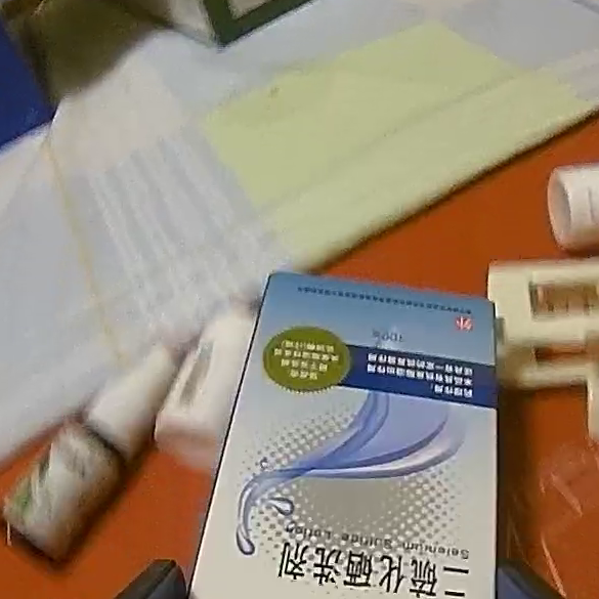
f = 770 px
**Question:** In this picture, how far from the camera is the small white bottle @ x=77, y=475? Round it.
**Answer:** approximately 23 centimetres

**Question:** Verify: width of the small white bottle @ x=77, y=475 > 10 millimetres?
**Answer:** yep

